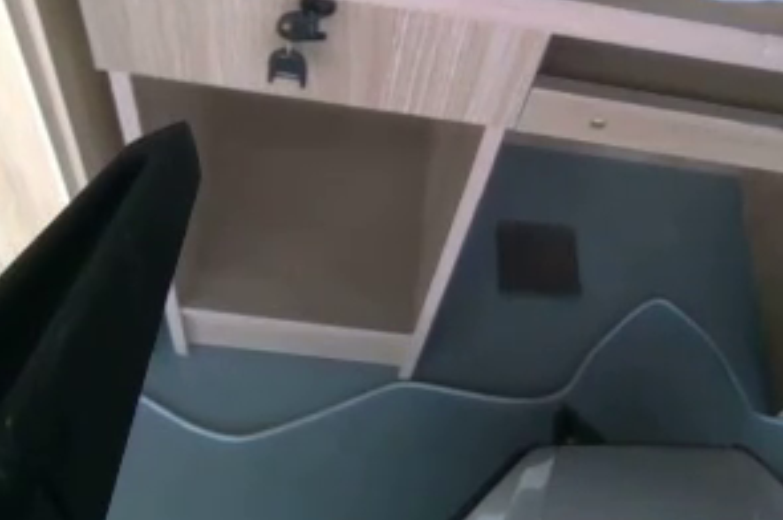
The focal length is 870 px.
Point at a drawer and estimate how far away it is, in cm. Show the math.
Position in the image: (181, 30)
Edges: (86, 13), (530, 81)
Size in pixels = sqrt((530 - 86)^2 + (81 - 13)^2) = 449 px
Physical size ≈ 26.8 cm
Depth = focal length * physical size / size in pixels = 870 * 26.8 / 449 = 51.9 cm
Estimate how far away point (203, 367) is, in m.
0.958
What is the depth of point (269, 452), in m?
0.926
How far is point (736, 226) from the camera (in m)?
1.166
